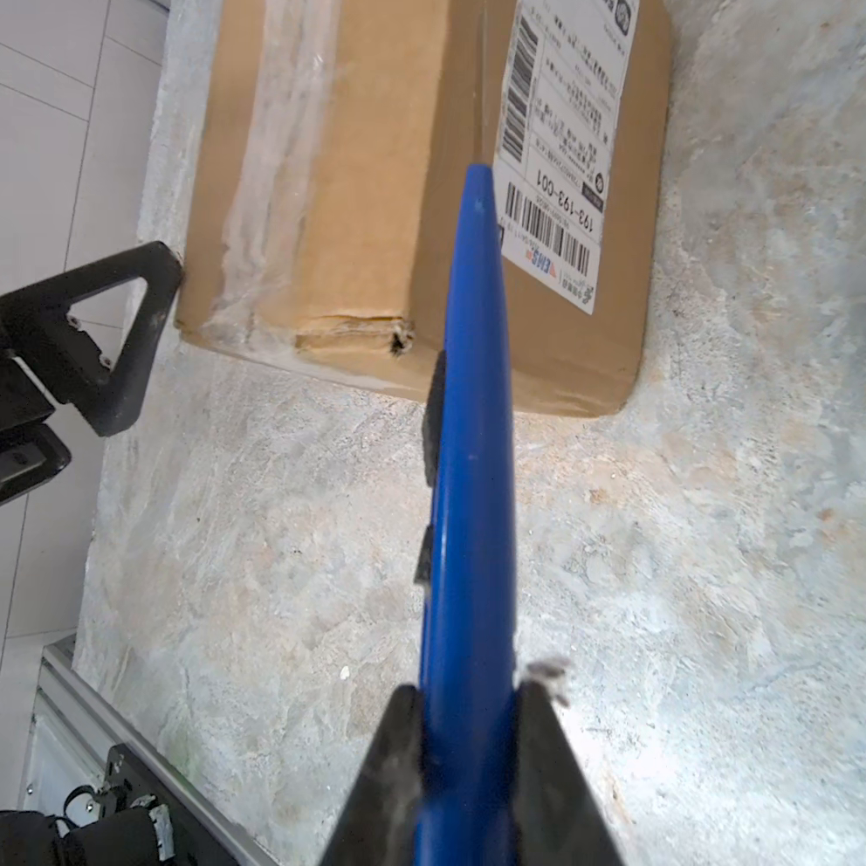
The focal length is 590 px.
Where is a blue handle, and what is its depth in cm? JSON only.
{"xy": [466, 675], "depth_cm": 7.8}
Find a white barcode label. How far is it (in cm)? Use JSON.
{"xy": [577, 2], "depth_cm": 20.9}
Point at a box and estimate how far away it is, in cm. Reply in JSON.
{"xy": [443, 17], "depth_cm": 15.8}
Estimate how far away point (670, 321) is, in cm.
26.9
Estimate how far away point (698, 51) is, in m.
0.276
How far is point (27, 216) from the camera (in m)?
0.641
